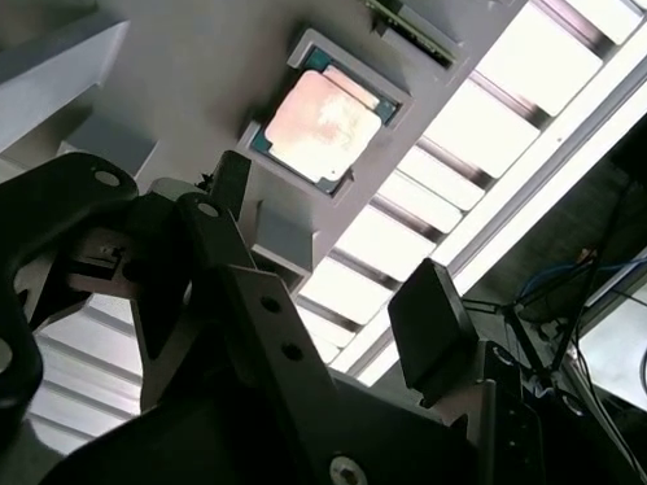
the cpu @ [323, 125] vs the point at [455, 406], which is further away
Measured from the camera, the farther of the cpu @ [323, 125] and the point at [455, 406] is the cpu @ [323, 125].
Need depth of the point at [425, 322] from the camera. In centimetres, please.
From the viewpoint of this photo, the point at [425, 322] is 14.0 centimetres away.
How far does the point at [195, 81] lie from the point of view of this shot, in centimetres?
From where the picture was taken, the point at [195, 81] is about 23.9 centimetres away.
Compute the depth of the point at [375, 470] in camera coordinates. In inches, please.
The point at [375, 470] has a depth from the camera of 2.6 inches.
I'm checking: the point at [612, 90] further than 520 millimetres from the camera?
No
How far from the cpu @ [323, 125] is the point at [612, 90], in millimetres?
The distance of the point at [612, 90] from the cpu @ [323, 125] is about 142 millimetres.
